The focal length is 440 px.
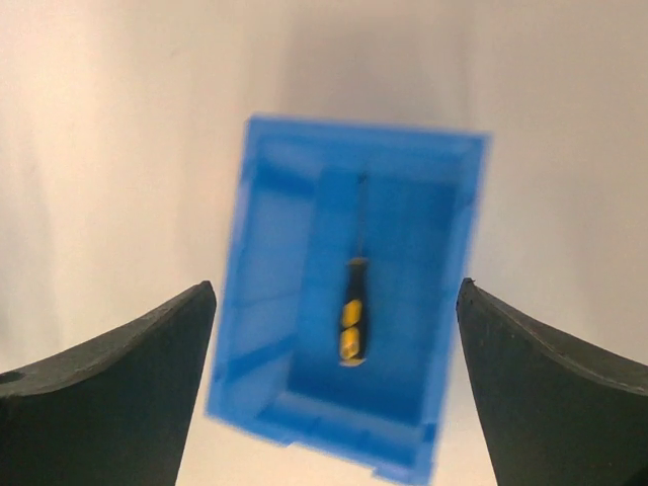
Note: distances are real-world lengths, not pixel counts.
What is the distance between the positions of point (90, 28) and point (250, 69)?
0.645ft

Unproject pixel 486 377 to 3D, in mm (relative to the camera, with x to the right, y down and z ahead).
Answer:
(45, 37, 118)

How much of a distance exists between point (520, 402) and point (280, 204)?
259 mm

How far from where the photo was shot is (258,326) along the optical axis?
0.33 m

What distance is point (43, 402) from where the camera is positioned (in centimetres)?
6.4

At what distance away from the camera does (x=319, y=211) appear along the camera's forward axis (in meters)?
0.38

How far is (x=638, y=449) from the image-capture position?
0.193 ft

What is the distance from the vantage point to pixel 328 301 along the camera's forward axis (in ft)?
1.24

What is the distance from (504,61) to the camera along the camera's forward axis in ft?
1.09

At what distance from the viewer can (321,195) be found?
377mm

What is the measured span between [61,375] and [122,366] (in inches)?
0.48

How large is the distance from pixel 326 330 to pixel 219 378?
0.10 metres

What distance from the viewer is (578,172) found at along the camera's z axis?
31.6 cm

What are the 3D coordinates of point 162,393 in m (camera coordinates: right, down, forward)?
(-0.039, 0.036, 0.106)

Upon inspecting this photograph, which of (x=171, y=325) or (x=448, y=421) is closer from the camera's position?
(x=171, y=325)

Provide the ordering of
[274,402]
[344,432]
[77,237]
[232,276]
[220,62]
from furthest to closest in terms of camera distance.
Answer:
[77,237] > [220,62] > [274,402] > [344,432] > [232,276]

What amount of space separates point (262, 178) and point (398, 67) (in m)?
0.15

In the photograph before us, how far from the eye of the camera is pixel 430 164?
1.049 feet

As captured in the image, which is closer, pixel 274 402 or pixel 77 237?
pixel 274 402

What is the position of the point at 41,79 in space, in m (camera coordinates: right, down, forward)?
(-0.309, -0.179, 0.484)

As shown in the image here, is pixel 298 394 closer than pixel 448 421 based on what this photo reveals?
No

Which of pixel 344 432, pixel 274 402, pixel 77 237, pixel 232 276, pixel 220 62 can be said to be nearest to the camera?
pixel 232 276

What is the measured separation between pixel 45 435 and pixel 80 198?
46.6cm
